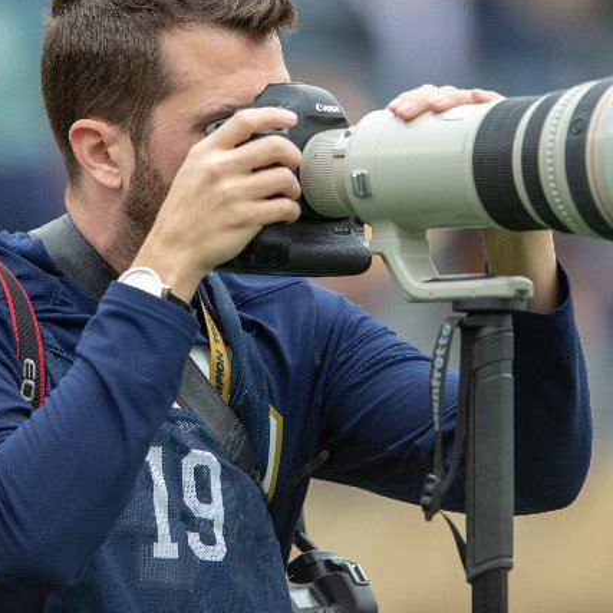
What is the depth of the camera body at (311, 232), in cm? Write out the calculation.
Edges: (295, 82), (295, 276)
Real size ≈ 15.7 cm
Size in the image = 276 - 82 = 194 px
Focal length ≈ 15050 px
Depth = focal length * real size / size in the image = 15050 * 15.7 / 194 = 1218.0 cm
